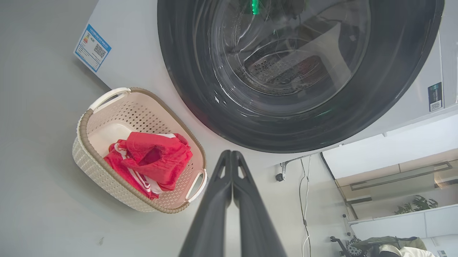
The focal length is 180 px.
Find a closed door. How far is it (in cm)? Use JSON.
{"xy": [186, 89], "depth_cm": 41.3}
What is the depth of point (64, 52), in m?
0.394
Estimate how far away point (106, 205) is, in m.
0.402
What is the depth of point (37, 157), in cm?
31.3
